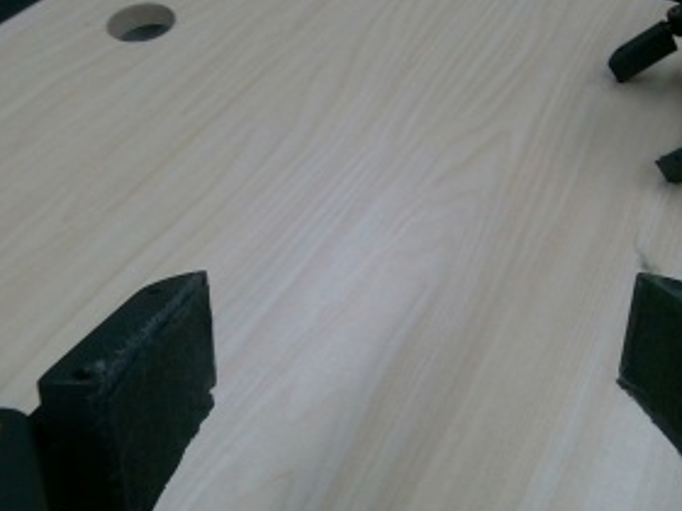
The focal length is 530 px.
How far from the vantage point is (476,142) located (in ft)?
1.082

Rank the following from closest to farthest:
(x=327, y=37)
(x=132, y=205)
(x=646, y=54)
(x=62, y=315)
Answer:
(x=62, y=315) → (x=132, y=205) → (x=646, y=54) → (x=327, y=37)

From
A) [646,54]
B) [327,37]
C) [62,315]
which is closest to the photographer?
[62,315]

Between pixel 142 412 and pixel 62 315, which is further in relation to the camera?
pixel 62 315

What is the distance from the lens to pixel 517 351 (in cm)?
25.0

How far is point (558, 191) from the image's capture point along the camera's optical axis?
30.7 cm

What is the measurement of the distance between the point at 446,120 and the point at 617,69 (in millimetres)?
127

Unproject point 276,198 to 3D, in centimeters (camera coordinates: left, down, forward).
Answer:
(3.6, -3.3, 30.7)

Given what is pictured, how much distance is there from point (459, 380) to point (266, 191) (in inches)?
6.02

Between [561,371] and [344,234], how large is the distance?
0.131m

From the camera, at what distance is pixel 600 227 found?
0.292 metres

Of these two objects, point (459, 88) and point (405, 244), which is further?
point (459, 88)

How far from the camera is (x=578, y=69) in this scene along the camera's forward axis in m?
0.369

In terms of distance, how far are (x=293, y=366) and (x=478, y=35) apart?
0.946 feet

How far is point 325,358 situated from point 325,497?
6.2cm

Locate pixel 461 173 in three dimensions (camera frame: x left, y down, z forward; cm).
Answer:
(-7.3, -4.9, 31.5)

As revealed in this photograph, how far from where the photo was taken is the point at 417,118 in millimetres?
344

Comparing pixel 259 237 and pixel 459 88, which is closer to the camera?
pixel 259 237

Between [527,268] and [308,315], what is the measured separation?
11.8cm

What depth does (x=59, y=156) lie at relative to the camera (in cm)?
33.0

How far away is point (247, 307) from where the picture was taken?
0.878 ft

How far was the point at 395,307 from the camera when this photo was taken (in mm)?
265

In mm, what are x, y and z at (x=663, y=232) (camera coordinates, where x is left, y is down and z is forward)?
(-183, -13, 289)
